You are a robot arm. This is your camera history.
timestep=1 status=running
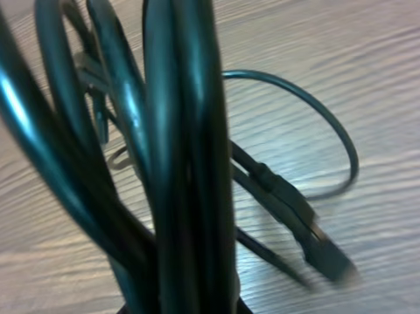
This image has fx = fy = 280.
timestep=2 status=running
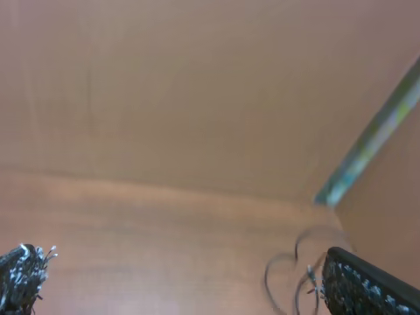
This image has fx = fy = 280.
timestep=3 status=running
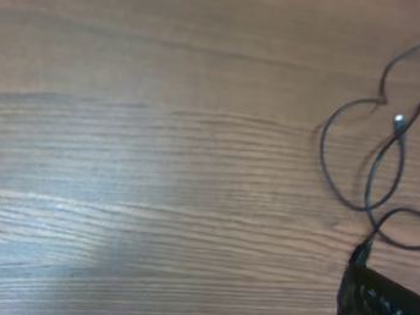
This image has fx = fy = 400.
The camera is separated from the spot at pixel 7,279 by 38.8 cm.
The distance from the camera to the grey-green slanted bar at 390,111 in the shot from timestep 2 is 70.5 cm.
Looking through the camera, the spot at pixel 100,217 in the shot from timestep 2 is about 69.9 cm away.
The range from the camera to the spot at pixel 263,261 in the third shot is 48.2 cm.
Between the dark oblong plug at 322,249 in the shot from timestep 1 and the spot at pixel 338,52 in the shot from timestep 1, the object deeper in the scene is the spot at pixel 338,52 in the shot from timestep 1.
